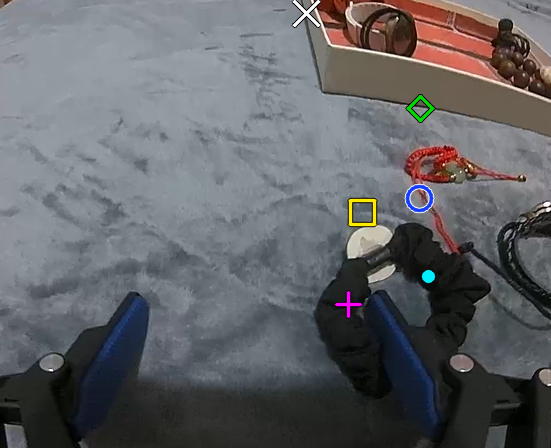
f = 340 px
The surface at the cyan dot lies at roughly 125 millimetres from the camera.
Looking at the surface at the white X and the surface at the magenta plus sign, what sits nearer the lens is the surface at the magenta plus sign.
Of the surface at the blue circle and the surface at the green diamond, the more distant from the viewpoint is the surface at the green diamond.
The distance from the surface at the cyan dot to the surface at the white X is 258 millimetres.
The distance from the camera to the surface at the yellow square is 151 millimetres.
